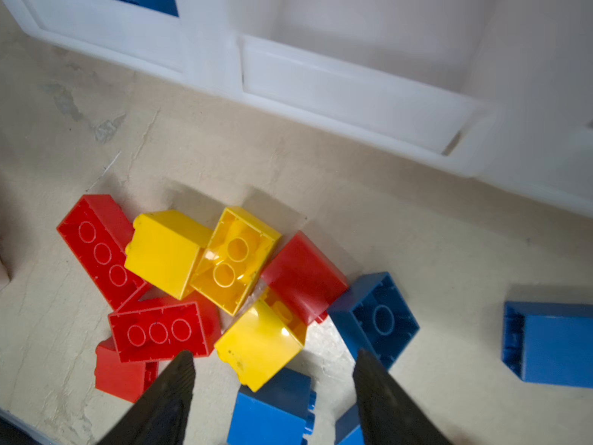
[request] Going by the photo, to move the stray blue brick at pixel (564, 342) to where the yellow lego at pixel (164, 252) is, would you go right or left?
[reply] Left
[request] Determine whether the gripper lies to the right or left of the red lego at pixel (96, 230) in image coordinates.
[reply] Right
[request] Relative to where the red lego at pixel (96, 230) is in the frame, is the stray blue brick at pixel (564, 342) up or down?
[reply] Down
